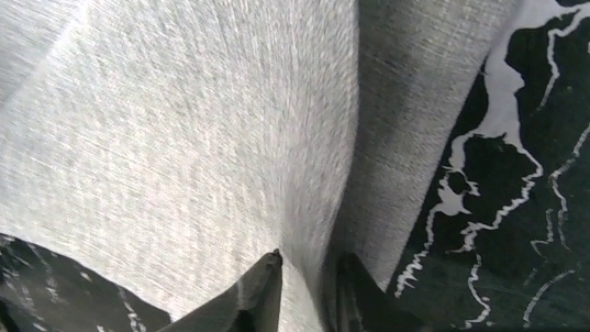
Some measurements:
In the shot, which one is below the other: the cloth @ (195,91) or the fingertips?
the fingertips

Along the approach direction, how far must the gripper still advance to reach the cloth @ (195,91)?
about 47 mm

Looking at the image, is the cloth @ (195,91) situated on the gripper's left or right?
left

